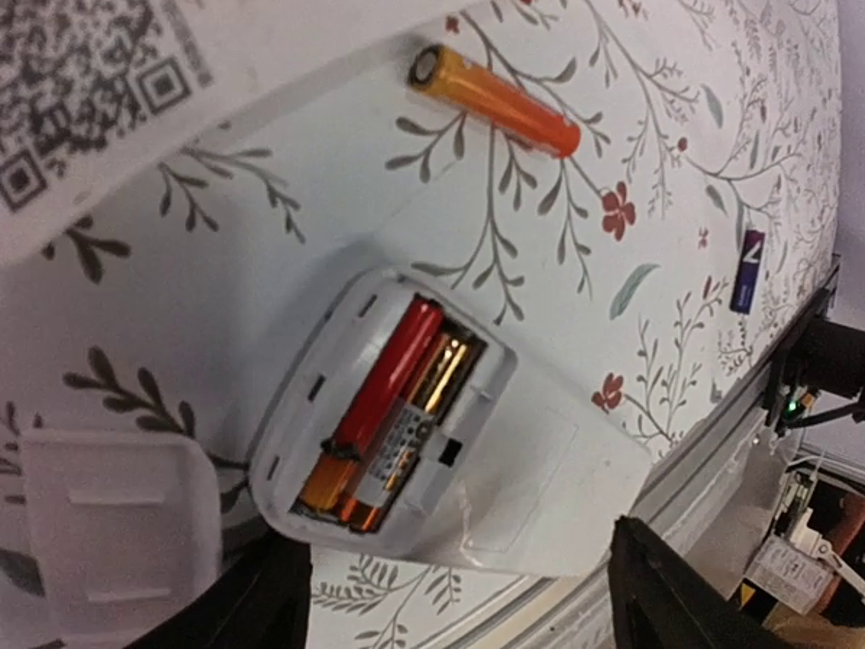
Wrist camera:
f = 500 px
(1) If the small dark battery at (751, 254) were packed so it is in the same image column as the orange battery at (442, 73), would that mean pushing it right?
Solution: no
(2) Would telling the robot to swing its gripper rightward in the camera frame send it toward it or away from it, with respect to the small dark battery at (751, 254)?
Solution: toward it
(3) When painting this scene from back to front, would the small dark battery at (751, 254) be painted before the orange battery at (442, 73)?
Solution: yes
